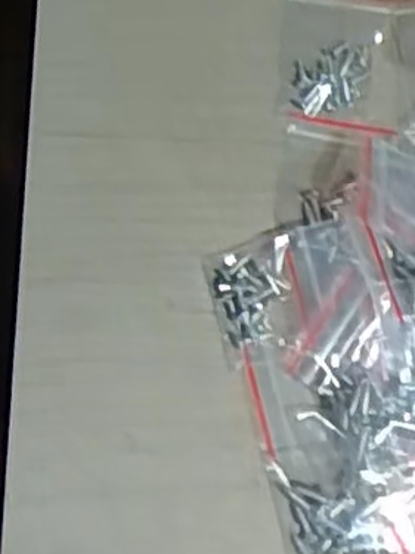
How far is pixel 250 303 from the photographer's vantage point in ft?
0.97

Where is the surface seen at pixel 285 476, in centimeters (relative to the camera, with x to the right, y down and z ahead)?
(2.3, 6.0, 28.8)

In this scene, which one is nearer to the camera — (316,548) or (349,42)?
(316,548)

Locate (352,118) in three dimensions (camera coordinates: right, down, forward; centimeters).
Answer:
(5.1, -5.6, 32.1)

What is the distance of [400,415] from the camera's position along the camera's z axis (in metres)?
0.29

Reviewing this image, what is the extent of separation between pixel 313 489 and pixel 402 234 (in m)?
0.09

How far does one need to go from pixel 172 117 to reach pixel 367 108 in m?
0.07

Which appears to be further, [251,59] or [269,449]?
[251,59]

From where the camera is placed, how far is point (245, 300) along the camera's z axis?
0.975ft

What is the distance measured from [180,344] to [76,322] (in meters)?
0.04

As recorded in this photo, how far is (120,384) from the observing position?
0.29m

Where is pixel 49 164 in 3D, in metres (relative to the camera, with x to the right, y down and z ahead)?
(-0.055, -0.039, 0.308)

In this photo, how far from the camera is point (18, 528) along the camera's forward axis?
276 millimetres

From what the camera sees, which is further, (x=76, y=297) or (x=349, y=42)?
(x=349, y=42)

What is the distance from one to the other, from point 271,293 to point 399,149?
7.1 cm

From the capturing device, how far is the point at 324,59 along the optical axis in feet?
1.06

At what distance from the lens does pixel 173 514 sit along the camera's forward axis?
0.924 feet

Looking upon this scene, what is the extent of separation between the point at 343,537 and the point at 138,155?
135mm

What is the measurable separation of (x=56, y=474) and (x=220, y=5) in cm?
17.5

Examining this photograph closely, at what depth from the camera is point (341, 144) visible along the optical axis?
0.32 meters

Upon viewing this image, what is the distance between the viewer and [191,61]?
0.32m
